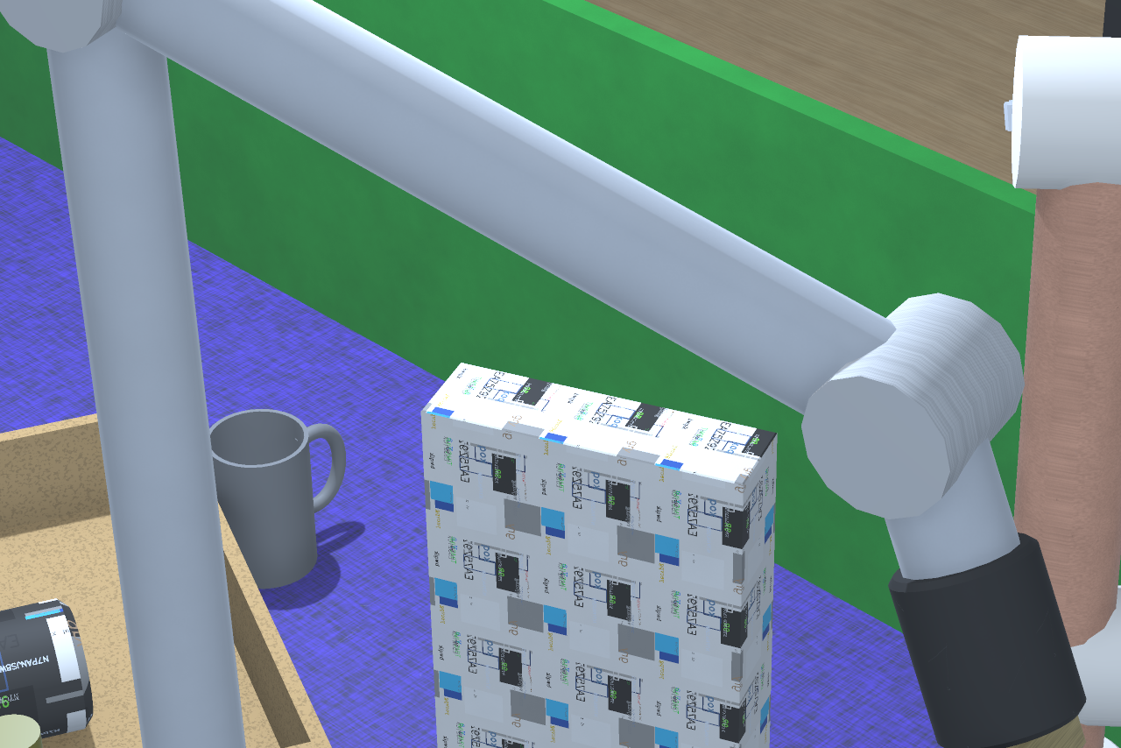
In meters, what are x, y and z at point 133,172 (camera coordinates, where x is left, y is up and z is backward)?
(0.196, 0.092, -1.466)

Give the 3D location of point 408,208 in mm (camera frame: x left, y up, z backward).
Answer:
(117, 128, -2455)

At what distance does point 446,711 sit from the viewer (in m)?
1.913

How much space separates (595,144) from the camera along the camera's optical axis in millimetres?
2260

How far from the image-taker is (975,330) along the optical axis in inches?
53.67

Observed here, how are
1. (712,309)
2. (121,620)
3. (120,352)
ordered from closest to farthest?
(712,309)
(120,352)
(121,620)

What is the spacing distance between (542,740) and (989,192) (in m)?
0.448

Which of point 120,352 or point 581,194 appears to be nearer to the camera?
point 581,194

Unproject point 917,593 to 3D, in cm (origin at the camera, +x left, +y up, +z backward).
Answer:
(-15.2, -9.3, -135.7)

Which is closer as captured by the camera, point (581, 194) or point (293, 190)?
point (581, 194)

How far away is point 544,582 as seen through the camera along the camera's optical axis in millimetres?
1827

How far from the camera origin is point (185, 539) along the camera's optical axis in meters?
1.579

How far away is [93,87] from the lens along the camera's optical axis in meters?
1.441

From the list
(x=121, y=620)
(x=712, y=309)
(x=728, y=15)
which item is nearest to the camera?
(x=712, y=309)

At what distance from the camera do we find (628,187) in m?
1.377

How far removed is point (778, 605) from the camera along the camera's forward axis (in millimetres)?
2122

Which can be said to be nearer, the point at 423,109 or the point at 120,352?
the point at 423,109

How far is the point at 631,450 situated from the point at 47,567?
569 mm

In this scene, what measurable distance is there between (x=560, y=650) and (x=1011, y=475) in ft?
1.291

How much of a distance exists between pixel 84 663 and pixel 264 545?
0.192m

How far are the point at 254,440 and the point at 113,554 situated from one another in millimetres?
127

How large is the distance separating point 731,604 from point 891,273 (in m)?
0.390

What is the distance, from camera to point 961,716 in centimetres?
136.2
